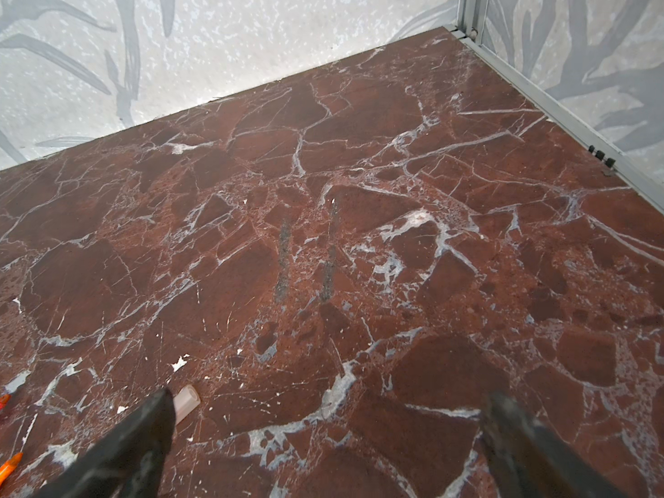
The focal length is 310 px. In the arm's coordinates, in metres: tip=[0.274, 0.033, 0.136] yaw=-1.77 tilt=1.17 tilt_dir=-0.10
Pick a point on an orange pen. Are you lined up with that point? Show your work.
Orange pen: pixel (11, 462)
Where the gripper would land if lowered straight down: (367, 450)
Error right in the image ≈ -0.260 m
Error up in the image ≈ -0.001 m
Image right, in the arm's axes = (cos(yaw), sin(yaw)) = (cos(-1.77), sin(-1.77)) = (-0.198, -0.980)
Image up, in the arm's axes = (-sin(yaw), cos(yaw)) = (0.980, -0.198)
Move = error right · image right + error up · image up = -0.260 · (-0.198, -0.980) + (-0.001) · (0.980, -0.198) = (0.051, 0.255) m
New position = tip + move = (0.274, 0.033) + (0.051, 0.255) = (0.325, 0.288) m
Length of the move = √(0.051² + 0.255²) = 0.260 m
Lined up (within 0.02 m)? 0.260 ≥ 0.02, so no
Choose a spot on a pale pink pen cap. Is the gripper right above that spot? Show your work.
Pale pink pen cap: pixel (186, 400)
Where the gripper would land if lowered straight down: (367, 450)
Error right in the image ≈ -0.127 m
Error up in the image ≈ 0.031 m
Image right, in the arm's axes = (cos(yaw), sin(yaw)) = (cos(-1.77), sin(-1.77)) = (-0.198, -0.980)
Image up, in the arm's axes = (-sin(yaw), cos(yaw)) = (0.980, -0.198)
Move = error right · image right + error up · image up = -0.127 · (-0.198, -0.980) + 0.031 · (0.980, -0.198) = (0.056, 0.118) m
New position = tip + move = (0.274, 0.033) + (0.056, 0.118) = (0.330, 0.151) m
Length of the move = √(0.056² + 0.118²) = 0.131 m
Lined up (within 0.02 m)? 0.131 ≥ 0.02, so no
